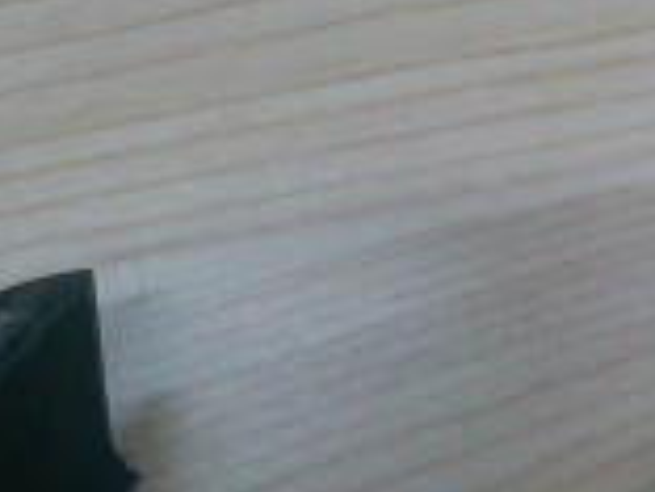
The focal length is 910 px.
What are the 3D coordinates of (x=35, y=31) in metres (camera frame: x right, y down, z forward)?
(-0.041, -0.030, 0.134)

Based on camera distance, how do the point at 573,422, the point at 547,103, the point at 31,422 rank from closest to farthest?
1. the point at 31,422
2. the point at 573,422
3. the point at 547,103

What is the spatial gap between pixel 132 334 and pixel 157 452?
1.5 centimetres

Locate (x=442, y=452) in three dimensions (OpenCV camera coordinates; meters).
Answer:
(0.013, 0.023, 0.101)

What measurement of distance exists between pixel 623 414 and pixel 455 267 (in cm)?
2.7

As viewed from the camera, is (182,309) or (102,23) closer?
(182,309)

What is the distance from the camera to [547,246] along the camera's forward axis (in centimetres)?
11.2

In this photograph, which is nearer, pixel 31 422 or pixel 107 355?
pixel 31 422

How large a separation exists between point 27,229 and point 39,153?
0.037 ft

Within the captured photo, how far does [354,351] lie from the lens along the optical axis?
0.352ft

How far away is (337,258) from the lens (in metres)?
0.11

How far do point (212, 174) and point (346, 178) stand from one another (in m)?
0.02

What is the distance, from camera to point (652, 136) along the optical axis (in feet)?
0.39

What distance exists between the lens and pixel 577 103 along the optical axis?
0.12 m

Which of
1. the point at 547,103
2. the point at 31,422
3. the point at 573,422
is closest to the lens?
the point at 31,422

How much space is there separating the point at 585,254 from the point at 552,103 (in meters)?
0.02

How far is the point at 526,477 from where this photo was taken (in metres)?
0.10

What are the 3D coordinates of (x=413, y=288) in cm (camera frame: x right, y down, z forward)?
(1.1, 0.5, 11.0)

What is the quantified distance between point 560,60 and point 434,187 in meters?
0.03

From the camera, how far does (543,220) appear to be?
113 mm

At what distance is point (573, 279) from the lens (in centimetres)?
10.9

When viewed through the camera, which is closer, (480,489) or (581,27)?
(480,489)

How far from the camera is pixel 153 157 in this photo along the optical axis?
0.12 meters
